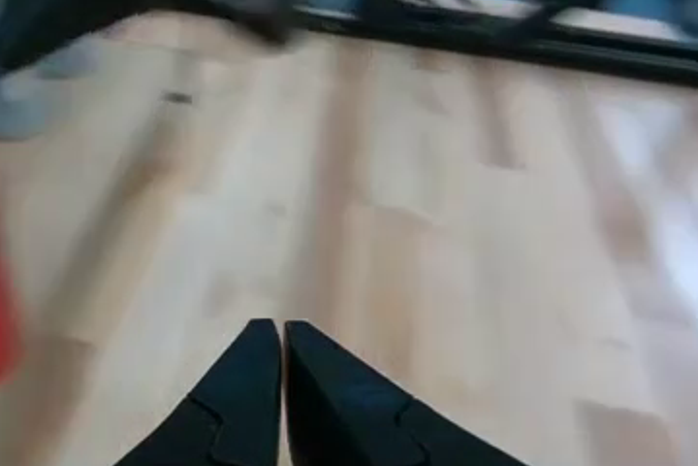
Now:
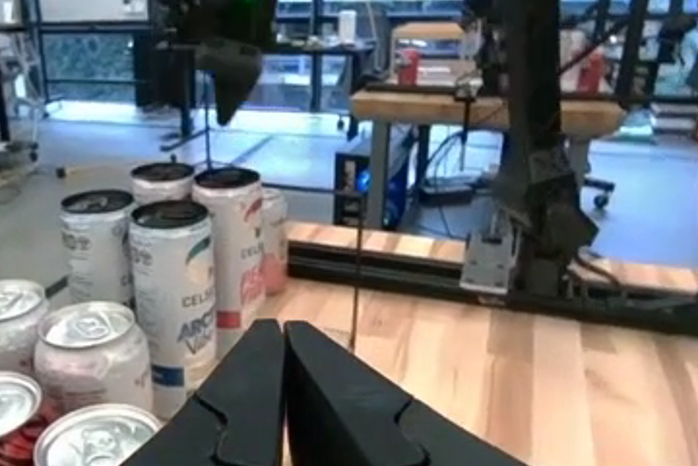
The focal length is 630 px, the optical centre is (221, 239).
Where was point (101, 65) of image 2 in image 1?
out of view
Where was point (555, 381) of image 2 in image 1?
[385, 99]
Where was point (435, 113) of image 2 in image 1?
out of view
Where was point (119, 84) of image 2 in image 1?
out of view
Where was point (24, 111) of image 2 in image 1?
out of view
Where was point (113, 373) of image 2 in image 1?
out of view
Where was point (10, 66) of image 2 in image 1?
out of view
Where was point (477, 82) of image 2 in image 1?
out of view
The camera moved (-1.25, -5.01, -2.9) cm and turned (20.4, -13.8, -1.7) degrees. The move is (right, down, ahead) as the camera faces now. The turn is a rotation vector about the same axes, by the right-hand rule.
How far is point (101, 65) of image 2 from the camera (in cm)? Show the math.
Match in image 1: out of view, so can't triangulate
Depth by eye ≈ 544.1 cm
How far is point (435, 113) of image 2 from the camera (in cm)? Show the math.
Match in image 1: out of view, so can't triangulate
Depth by eye ≈ 205.9 cm
